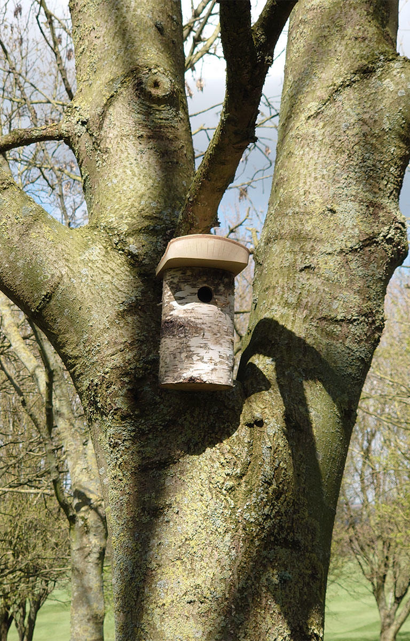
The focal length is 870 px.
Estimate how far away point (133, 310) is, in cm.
155.0
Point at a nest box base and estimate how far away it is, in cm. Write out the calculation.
Pixel: (196, 387)
Endpoints: (159, 385), (231, 387)
Apparent size = √((231 - 159)² + (387 - 385)²) = 72 px
True size ≈ 12.2 cm
Distance = focal length · true size / apparent size = 870 · 12.2 / 72 = 147.4 cm
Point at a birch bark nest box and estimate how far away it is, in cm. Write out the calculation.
Pixel: (198, 311)
Endpoints: (193, 389), (205, 234)
Apparent size = √((205 - 193)² + (389 - 234)²) = 155 px
True size ≈ 27.4 cm
Distance = focal length · true size / apparent size = 870 · 27.4 / 155 = 153.8 cm
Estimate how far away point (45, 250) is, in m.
1.563
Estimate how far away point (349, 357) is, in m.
1.507
